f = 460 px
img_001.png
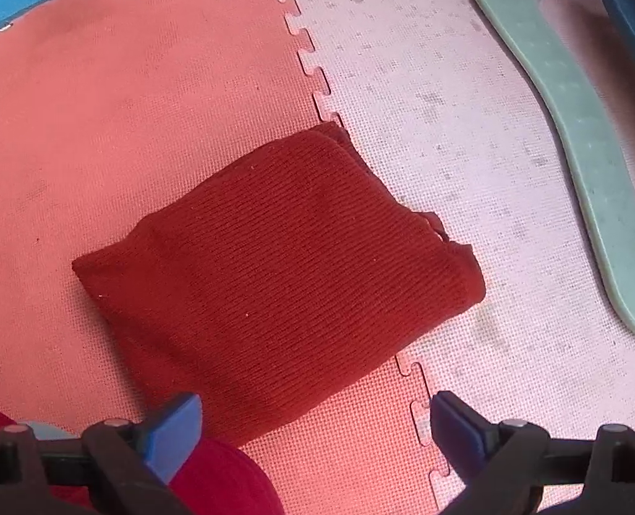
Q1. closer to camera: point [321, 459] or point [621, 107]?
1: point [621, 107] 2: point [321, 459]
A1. 2

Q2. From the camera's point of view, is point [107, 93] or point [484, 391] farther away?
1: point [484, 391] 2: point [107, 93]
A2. 2

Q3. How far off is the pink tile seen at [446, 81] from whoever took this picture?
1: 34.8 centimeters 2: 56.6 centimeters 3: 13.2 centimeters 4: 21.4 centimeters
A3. 2

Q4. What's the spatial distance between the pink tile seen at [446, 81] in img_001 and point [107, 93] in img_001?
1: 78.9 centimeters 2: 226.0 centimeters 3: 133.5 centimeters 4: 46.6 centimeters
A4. 4

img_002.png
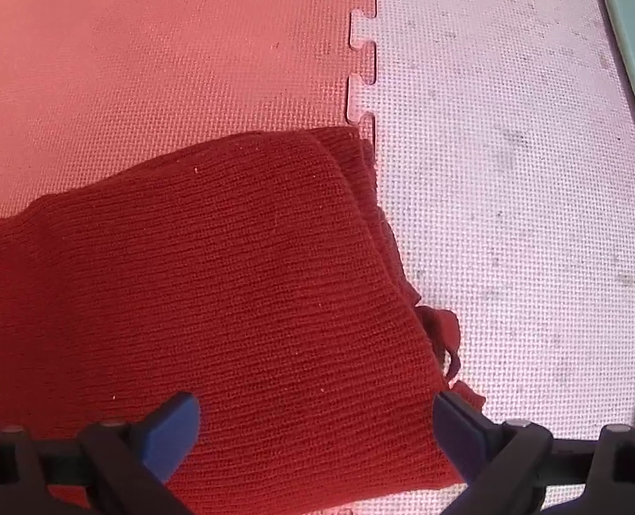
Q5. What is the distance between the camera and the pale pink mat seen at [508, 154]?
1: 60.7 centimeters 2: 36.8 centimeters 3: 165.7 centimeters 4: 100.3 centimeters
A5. 2

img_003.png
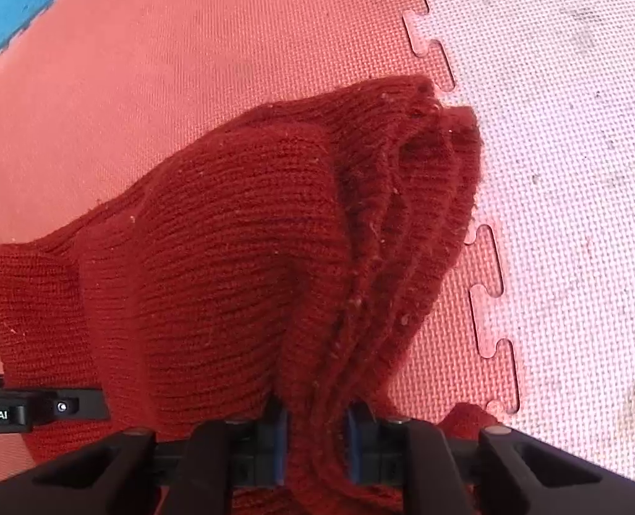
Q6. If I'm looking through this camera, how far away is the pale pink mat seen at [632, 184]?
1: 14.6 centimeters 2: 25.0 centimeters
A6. 2

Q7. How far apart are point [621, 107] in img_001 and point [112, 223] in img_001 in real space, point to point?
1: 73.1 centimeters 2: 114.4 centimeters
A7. 1

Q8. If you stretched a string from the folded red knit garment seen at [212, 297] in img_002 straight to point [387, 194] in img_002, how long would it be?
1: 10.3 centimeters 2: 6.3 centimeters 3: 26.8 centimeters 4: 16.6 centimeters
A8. 4

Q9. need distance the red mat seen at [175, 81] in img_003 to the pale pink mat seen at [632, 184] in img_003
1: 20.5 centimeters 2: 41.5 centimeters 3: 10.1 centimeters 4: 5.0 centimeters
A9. 2

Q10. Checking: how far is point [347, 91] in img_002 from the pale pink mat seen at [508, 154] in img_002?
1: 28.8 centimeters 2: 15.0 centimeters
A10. 2

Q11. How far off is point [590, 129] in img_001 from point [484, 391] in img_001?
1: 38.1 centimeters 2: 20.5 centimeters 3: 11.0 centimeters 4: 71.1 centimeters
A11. 1

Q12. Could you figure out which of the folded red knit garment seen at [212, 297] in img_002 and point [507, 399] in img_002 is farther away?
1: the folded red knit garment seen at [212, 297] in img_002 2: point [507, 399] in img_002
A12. 2

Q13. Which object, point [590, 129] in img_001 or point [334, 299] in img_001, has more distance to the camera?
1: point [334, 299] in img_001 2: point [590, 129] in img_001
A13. 2

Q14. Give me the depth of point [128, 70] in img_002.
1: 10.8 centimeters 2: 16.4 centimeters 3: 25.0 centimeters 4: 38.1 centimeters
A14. 4

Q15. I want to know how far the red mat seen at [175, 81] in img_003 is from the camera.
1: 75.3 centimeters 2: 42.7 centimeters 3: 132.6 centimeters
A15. 2

